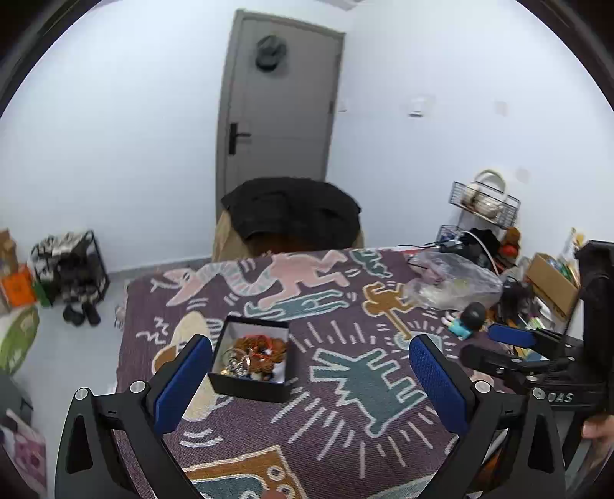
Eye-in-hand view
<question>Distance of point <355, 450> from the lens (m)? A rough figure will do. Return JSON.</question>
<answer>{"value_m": 0.24}</answer>
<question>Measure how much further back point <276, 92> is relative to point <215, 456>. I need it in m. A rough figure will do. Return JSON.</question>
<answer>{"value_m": 1.14}</answer>
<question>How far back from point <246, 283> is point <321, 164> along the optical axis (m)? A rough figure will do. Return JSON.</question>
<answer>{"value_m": 1.30}</answer>
